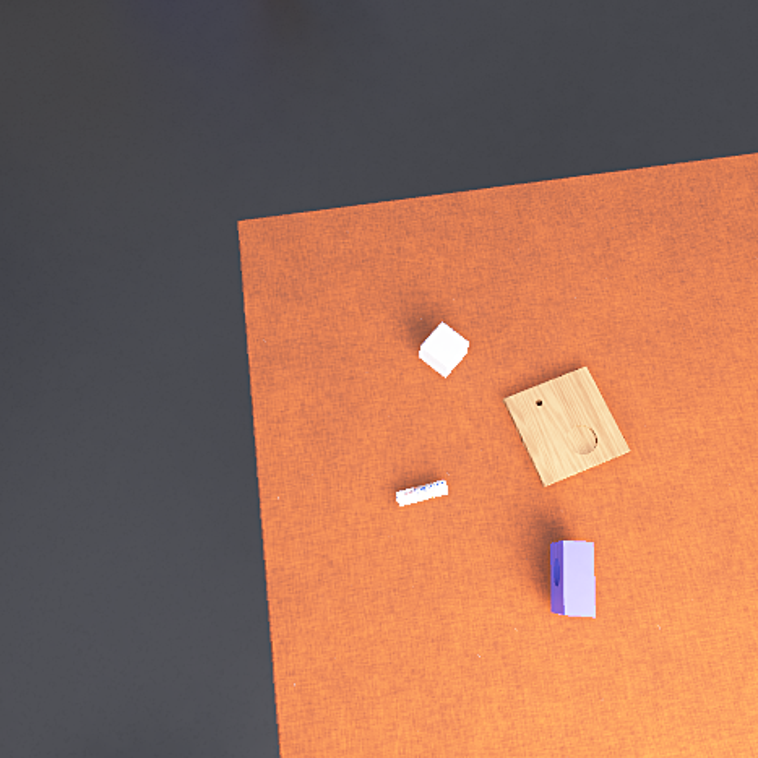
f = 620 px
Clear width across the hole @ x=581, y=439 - 3 centimetres
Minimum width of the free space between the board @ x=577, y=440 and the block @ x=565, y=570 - 6 centimetres
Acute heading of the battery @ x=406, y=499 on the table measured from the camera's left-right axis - 14 degrees
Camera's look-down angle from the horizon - 72 degrees
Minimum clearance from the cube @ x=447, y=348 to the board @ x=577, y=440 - 6 centimetres
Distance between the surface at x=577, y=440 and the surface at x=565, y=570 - 14 centimetres
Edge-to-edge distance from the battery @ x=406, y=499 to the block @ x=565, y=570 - 11 centimetres
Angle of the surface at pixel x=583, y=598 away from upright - 90 degrees
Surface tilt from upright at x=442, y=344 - 90 degrees
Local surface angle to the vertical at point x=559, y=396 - 90 degrees
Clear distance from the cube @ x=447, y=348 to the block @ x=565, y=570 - 20 centimetres
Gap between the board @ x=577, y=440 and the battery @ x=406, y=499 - 9 centimetres
